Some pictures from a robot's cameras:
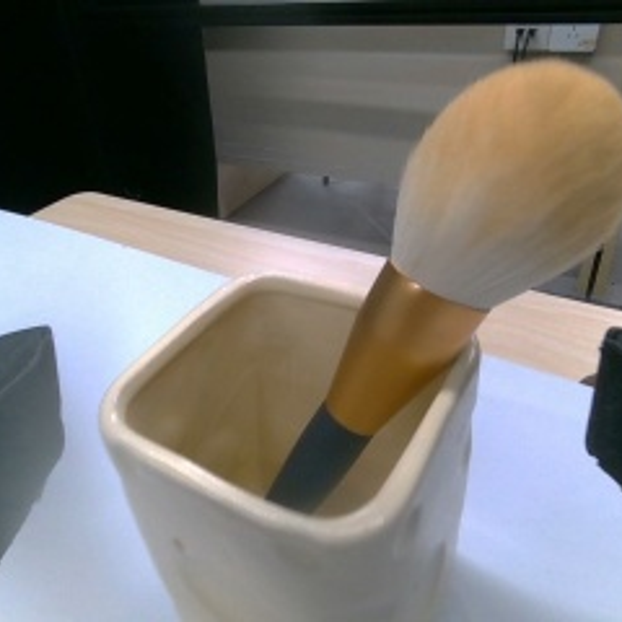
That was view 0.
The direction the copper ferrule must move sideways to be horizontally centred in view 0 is left.
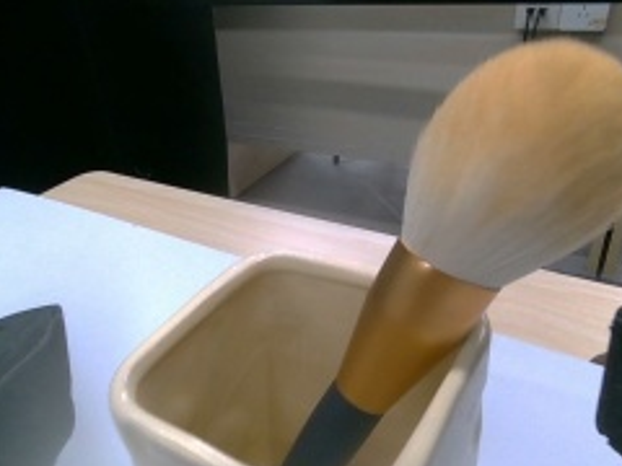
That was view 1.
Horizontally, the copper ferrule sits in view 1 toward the right.
